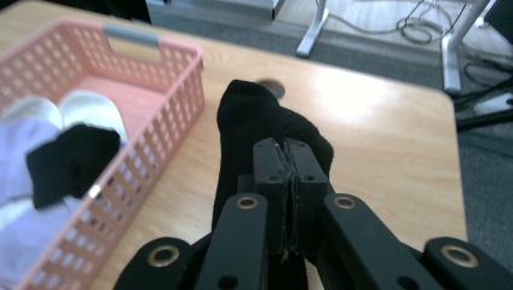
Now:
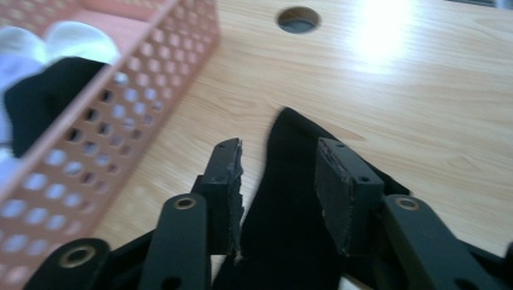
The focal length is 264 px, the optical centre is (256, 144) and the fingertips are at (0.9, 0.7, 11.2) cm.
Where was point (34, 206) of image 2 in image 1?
[68, 251]
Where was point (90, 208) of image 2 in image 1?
[101, 251]
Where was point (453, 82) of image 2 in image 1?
[381, 146]
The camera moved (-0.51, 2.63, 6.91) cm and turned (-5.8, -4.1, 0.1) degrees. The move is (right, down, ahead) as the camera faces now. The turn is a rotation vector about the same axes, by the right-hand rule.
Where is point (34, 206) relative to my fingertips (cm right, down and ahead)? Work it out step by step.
Same point in image 1: (68, 251)
Lens distortion: small
With the camera's turn undone = (68, 251) rotated by (5.8, 4.1, -0.1) degrees = (101, 217)
Parallax in x = 101 - 34 = 67 px
Pixels from centre = 101 - 256 = -155 px
Depth = (focal length * move right - pixels from centre * move ahead) / parallax = (264 * (-0.51) - (-155) * 6.91) / 67 = (-134.64 - (-1071.05)) / 67 = 936.41 / 67 = 14.0 cm
Right of the camera = (x - centre x) * depth / focal length = (34 - 256) * 14.0 / 264 = -11.8 cm
Down from the camera = (y - centre y) * depth / focal length = (206 - 144) * 14.0 / 264 = 3.3 cm
From the fingertips = (right, down, depth) - fingertips = (-11.8, 3.3, 14.0) - (0.9, 0.7, 11.2) = (-12.7, 2.6, 2.8) cm
Would closing now pinch that exact spot? no
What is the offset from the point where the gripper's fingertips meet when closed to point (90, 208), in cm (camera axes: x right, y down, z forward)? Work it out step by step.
Same point in image 1: (101, 251)
Lens distortion: small
With the camera's turn undone = (101, 251) rotated by (5.8, 4.1, -0.1) degrees = (130, 218)
Parallax in x = 130 - 90 = 40 px
Pixels from centre = 130 - 256 = -126 px
Depth = (focal length * move right - pixels from centre * move ahead) / parallax = (264 * (-0.51) - (-126) * 6.91) / 40 = (-134.64 - (-870.66)) / 40 = 736.02 / 40 = 18.4 cm
Right of the camera = (x - centre x) * depth / focal length = (90 - 256) * 18.4 / 264 = -11.6 cm
Down from the camera = (y - centre y) * depth / focal length = (208 - 144) * 18.4 / 264 = 4.5 cm
From the fingertips = (right, down, depth) - fingertips = (-11.6, 4.5, 18.4) - (0.9, 0.7, 11.2) = (-12.5, 3.8, 7.2) cm
Would closing now pinch that exact spot? no
